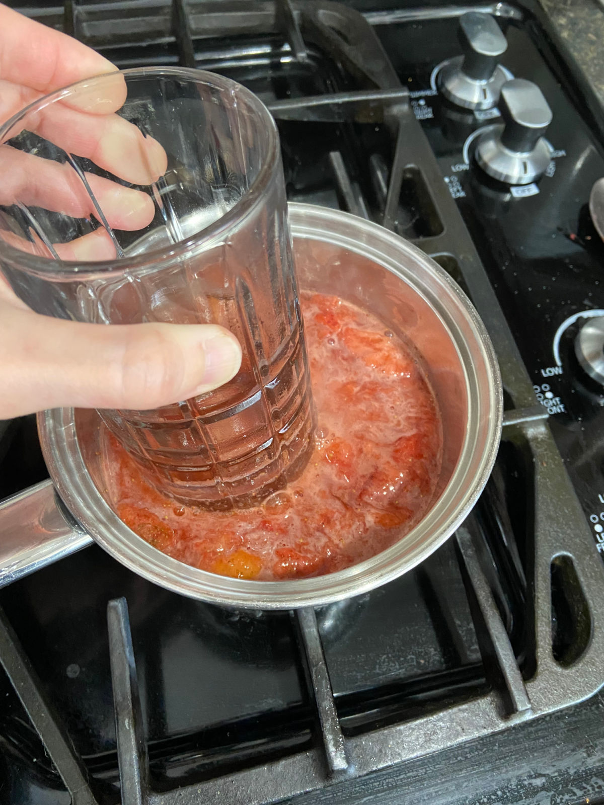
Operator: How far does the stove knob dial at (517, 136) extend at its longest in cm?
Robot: 5.2
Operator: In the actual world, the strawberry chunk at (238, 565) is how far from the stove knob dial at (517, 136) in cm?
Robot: 24.7
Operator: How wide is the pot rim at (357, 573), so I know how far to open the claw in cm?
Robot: 15.0
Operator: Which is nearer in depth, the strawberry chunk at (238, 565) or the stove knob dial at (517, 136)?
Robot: strawberry chunk
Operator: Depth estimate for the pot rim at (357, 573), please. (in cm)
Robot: 27.9
